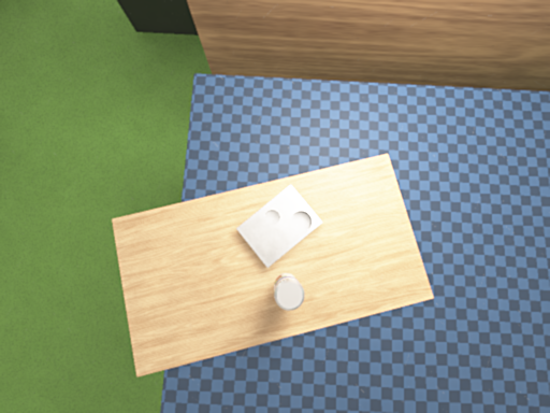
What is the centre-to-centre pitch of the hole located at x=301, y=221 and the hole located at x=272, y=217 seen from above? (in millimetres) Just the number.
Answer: 65
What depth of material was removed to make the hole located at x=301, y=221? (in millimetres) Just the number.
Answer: 21
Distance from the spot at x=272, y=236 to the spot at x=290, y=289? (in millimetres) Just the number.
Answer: 152
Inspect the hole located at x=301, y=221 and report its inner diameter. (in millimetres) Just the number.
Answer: 47
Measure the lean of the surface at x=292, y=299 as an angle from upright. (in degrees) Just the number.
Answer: 90
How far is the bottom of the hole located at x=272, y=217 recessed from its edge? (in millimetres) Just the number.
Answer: 12
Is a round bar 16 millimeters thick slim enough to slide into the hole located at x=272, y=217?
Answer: Yes.
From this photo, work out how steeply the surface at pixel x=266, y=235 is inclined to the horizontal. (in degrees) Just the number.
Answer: 0
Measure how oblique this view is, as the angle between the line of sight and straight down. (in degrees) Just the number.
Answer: 9
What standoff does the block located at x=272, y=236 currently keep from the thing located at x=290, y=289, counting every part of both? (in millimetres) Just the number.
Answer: 29
